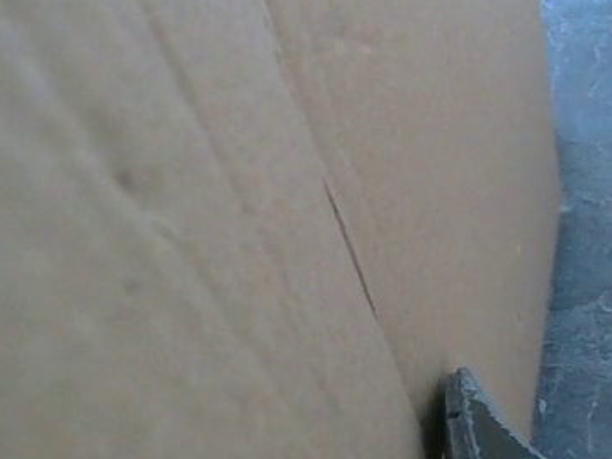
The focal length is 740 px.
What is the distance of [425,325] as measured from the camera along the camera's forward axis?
11.5cm

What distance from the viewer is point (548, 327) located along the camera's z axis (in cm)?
29.0

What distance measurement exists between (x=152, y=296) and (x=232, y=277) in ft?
0.04

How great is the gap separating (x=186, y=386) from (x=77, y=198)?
16 millimetres

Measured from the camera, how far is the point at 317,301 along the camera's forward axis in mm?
80

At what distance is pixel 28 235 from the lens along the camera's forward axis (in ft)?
0.15

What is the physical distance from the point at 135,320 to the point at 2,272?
0.01 metres

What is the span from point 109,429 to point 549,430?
0.813 feet

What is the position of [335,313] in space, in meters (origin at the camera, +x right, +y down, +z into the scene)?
(0.004, 0.010, 0.084)

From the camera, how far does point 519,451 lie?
92 mm

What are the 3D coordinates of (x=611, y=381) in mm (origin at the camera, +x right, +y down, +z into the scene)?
(116, 58, 263)

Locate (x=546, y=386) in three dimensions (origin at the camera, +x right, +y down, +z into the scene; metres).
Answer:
(0.095, 0.062, 0.276)

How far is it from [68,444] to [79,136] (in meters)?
0.02

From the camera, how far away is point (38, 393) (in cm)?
4.6

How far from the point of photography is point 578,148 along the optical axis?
33.9 cm

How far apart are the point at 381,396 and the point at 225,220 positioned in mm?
42

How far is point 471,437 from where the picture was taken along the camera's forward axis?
3.91 inches

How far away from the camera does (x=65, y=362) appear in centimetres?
4.8
